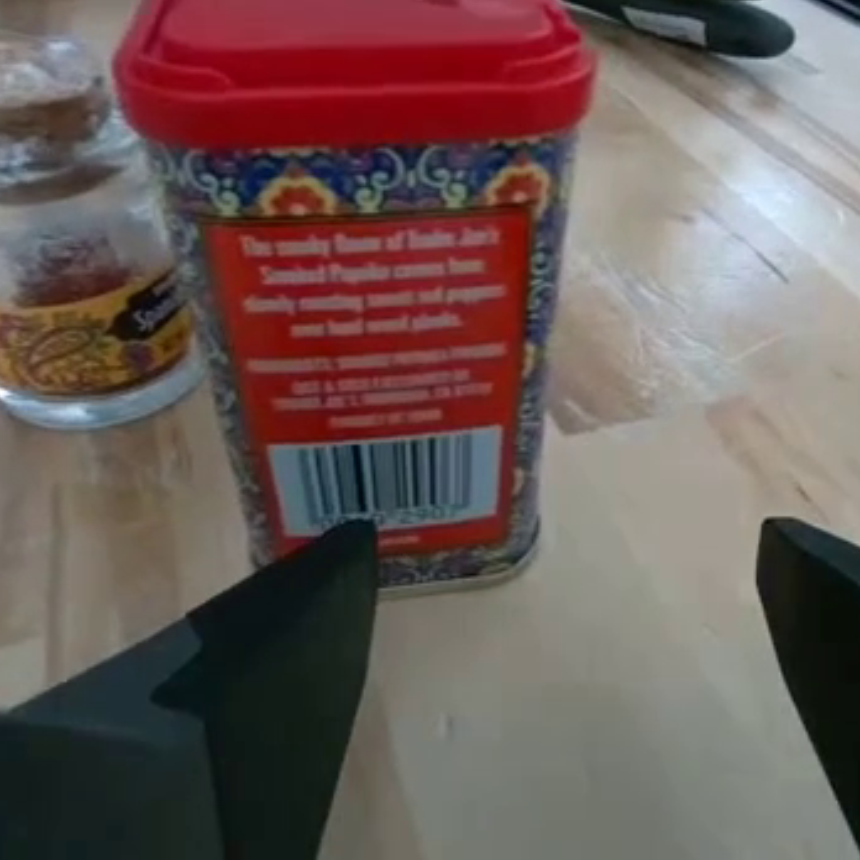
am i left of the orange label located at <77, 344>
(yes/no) no
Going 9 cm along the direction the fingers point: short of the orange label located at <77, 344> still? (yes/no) no
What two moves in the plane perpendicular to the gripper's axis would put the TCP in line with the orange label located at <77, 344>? 8.5 cm left and 2.1 cm up
